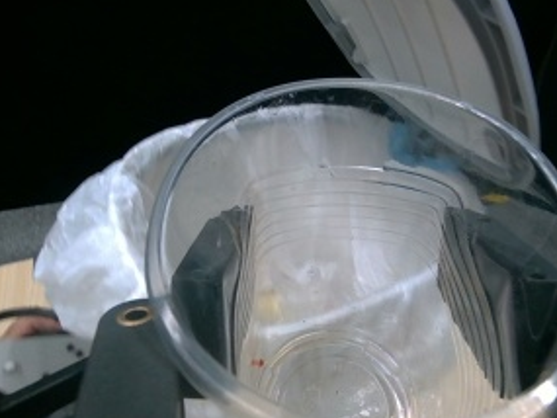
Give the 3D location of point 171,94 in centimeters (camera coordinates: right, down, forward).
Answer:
(-26.4, -28.3, 107.4)

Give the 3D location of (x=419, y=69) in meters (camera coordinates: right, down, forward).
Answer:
(0.082, -0.082, 0.243)

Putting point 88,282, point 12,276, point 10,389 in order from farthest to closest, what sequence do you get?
point 12,276
point 10,389
point 88,282

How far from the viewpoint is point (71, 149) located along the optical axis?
3.754ft

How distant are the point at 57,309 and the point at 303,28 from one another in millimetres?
946

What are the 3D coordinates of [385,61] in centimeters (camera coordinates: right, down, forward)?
(7.1, -9.7, 27.4)

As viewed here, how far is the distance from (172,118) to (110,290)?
972mm

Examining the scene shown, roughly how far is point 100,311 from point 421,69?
0.22 metres

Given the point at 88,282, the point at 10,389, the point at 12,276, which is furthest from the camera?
the point at 12,276

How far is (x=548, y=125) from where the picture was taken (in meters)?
1.45

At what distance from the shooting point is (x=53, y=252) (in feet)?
0.79

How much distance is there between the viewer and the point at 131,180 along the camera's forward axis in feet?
0.83

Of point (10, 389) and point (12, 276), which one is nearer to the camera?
point (10, 389)

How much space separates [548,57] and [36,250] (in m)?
1.74

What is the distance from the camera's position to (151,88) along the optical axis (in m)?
1.06

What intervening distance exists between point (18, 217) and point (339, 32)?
1.48 m

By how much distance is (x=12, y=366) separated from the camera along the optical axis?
0.27 metres

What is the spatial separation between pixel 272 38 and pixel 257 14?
67mm

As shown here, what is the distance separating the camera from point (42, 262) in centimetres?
24.8

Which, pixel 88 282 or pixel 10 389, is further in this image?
pixel 10 389

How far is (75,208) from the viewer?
10.09 inches

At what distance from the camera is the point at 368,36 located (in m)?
0.27
